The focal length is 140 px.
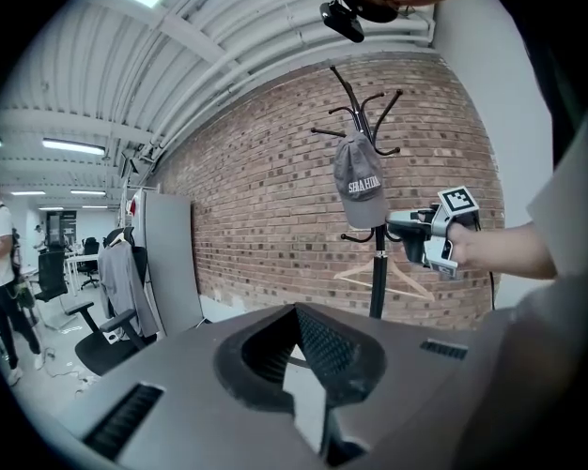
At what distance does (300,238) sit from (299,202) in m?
0.24

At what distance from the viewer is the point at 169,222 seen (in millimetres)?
1144

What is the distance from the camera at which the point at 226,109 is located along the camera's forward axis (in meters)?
1.22

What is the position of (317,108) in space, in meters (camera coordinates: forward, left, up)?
(0.816, -0.172, 0.925)

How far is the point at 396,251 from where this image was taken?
66.5cm

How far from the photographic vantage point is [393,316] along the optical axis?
0.67 meters

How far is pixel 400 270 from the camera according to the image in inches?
25.79

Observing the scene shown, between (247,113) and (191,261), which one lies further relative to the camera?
(191,261)

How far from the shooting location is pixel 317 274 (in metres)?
0.87

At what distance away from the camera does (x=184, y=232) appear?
1.29 metres

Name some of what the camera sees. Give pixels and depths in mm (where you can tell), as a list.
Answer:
- cap (359, 186): 354 mm
- wooden hanger (385, 275)

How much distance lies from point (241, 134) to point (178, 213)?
3.326ft

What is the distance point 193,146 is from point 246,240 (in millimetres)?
1588

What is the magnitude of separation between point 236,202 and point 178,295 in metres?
1.14

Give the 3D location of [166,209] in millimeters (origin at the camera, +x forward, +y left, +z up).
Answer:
(1114, 1256, 246)

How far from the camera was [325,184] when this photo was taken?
2.723 feet

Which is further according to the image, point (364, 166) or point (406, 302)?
point (406, 302)

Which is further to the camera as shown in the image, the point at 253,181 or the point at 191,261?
the point at 191,261
